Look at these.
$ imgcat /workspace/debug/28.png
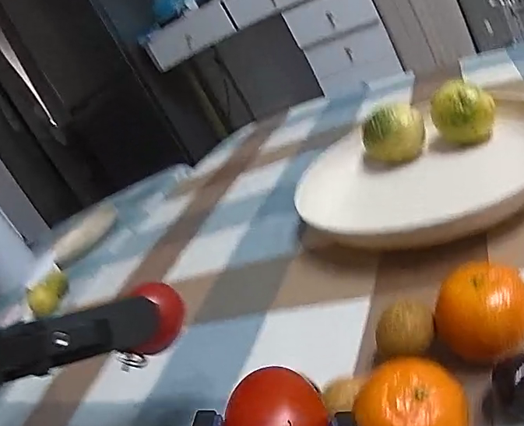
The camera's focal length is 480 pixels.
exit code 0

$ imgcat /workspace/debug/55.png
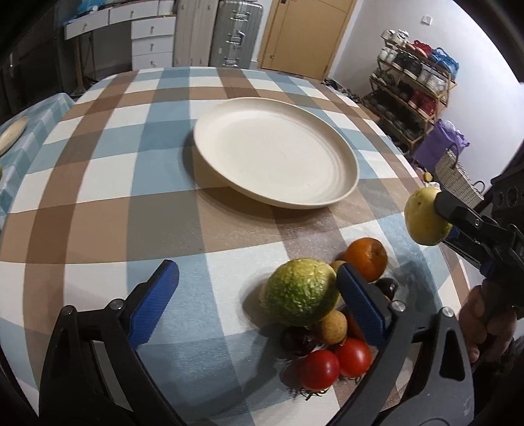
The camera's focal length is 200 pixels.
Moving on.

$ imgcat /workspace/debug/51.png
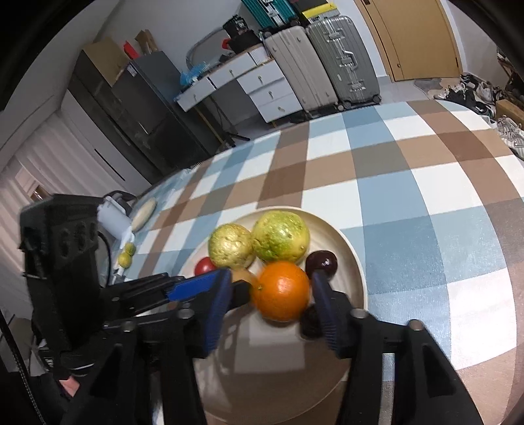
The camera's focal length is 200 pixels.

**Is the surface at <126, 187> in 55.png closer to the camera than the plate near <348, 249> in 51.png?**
nope

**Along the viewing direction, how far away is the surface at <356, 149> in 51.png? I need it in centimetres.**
23.7 centimetres

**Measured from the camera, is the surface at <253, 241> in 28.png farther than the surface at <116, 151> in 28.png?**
nope

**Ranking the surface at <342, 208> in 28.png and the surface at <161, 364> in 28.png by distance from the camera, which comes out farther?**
the surface at <342, 208> in 28.png

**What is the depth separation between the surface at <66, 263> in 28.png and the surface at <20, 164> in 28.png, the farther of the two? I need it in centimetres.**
183.5 centimetres

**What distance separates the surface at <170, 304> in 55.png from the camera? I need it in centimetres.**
12.1 centimetres

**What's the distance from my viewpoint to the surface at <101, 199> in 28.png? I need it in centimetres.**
272.2 centimetres

